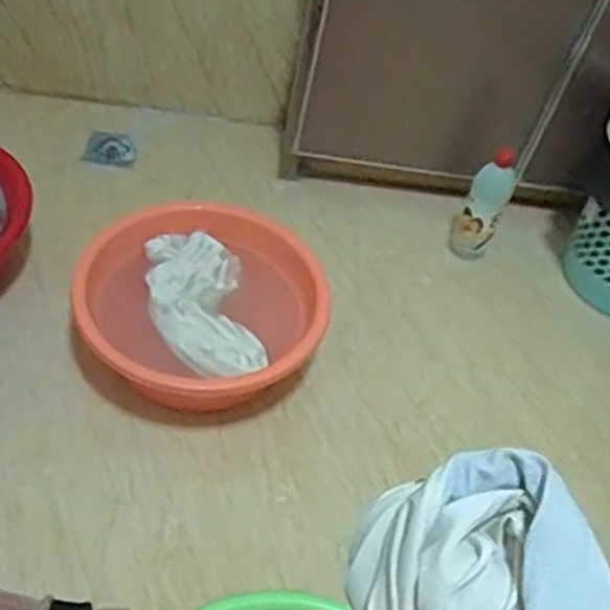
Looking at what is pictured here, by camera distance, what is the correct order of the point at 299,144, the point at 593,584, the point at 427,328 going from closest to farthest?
the point at 593,584, the point at 427,328, the point at 299,144

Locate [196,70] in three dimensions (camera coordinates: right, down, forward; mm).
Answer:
(-209, -450, 1385)

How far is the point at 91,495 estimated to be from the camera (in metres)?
0.880

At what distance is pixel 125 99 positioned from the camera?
144.7 centimetres

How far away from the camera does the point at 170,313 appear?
0.977 metres

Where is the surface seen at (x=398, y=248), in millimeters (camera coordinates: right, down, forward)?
(152, -95, 1258)

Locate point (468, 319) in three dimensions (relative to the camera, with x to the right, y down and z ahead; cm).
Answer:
(25.3, 2.3, 120.1)

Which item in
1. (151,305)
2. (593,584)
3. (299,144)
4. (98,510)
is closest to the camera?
(593,584)

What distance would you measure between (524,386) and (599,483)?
17.2 centimetres

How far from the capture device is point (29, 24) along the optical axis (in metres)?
1.338

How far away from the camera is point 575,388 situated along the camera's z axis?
1123 mm

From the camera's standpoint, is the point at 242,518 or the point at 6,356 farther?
the point at 6,356

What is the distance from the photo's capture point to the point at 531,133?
1.243 m

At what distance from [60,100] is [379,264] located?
2.435ft

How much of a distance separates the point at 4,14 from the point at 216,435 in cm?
92.5

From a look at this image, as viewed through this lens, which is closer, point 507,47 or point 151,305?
point 151,305

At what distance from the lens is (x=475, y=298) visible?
4.033 ft

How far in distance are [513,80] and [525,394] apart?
0.499 metres

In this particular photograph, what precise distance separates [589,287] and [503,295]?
0.126 metres

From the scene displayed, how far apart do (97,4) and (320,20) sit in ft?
1.478

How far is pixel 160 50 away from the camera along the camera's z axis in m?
1.371

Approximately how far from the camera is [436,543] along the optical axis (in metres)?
0.285
